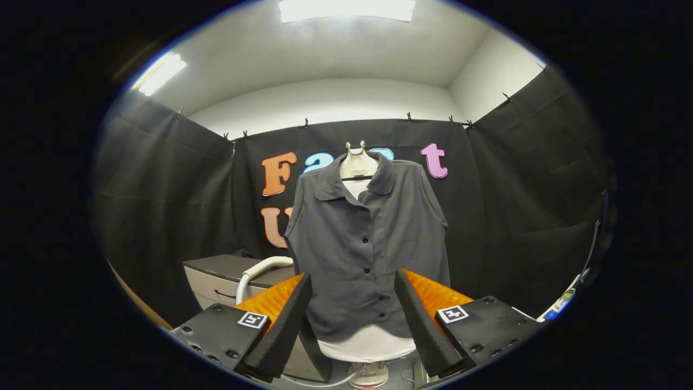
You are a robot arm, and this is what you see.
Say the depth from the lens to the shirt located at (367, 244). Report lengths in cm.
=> 46.5 cm.
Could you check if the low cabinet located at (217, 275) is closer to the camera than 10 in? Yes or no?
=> No.
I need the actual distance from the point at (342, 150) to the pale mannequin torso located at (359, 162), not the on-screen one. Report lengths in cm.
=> 77.2 cm.
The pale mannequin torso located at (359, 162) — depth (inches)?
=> 22.0 in.
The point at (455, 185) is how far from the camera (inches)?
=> 43.6 in.
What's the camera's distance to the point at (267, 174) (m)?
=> 1.267 m.
